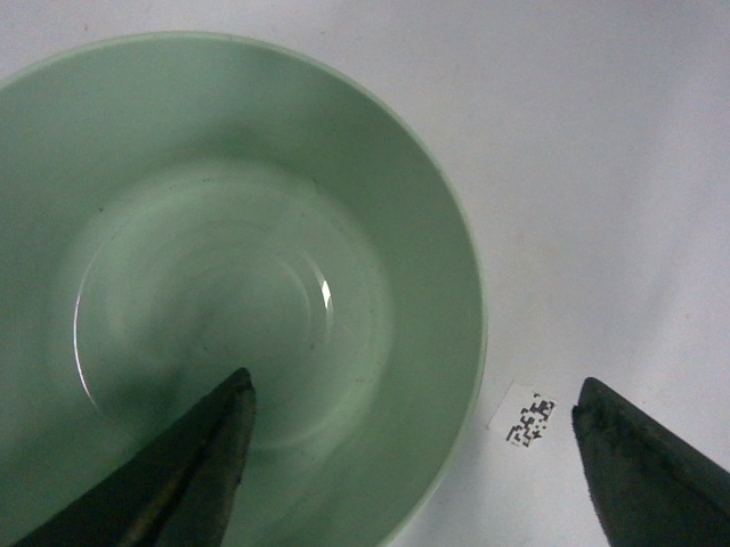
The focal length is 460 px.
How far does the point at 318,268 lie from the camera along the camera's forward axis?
0.454 feet

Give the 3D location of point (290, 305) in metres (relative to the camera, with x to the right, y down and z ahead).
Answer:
(-0.025, 0.007, 0.137)

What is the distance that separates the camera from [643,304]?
159 millimetres

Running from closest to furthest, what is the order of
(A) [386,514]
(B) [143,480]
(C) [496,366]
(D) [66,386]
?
(B) [143,480] < (A) [386,514] < (D) [66,386] < (C) [496,366]

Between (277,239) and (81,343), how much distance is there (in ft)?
0.199

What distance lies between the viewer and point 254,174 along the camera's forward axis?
136 millimetres

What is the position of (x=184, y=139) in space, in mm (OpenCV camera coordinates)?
(-51, -38, 122)

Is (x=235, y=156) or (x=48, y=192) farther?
(x=235, y=156)

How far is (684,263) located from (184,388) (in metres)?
0.172

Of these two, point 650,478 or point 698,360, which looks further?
point 698,360

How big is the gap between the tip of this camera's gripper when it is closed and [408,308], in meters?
0.033

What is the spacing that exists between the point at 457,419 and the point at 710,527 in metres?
0.045

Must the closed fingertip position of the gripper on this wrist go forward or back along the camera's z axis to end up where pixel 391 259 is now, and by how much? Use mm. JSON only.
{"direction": "forward", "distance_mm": 32}

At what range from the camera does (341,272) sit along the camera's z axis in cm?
13.9

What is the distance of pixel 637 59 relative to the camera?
0.561 ft

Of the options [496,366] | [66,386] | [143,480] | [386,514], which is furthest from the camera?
[496,366]

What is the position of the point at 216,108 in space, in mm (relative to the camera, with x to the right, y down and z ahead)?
(-40, -43, 114)

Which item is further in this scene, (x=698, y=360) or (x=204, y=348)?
(x=698, y=360)

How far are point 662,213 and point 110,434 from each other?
19.2 cm

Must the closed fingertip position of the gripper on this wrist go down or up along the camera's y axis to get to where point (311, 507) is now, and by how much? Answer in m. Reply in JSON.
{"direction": "down", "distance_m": 0.036}

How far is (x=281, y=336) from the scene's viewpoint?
13.5 centimetres

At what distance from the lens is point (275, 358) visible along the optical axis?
0.441ft

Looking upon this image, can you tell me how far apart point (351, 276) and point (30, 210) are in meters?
0.083

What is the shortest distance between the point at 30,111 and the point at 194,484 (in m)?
0.080

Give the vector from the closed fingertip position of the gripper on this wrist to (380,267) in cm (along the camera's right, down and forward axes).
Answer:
(-0.7, -2.7, 3.6)

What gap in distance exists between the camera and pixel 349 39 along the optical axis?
0.493 feet

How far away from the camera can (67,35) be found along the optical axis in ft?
0.438
